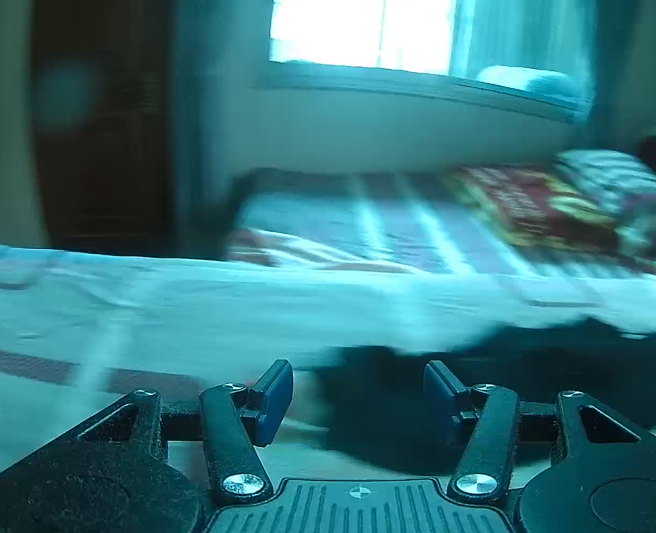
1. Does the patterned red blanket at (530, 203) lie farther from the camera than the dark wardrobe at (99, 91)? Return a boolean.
False
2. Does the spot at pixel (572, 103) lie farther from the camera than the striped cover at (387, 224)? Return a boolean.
True
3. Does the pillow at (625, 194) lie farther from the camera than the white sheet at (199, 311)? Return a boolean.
True
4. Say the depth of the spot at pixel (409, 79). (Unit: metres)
1.597 metres.
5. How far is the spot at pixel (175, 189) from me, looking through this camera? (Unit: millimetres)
1597 millimetres.
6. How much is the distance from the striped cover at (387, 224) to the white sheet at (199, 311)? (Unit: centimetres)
102.0 centimetres.
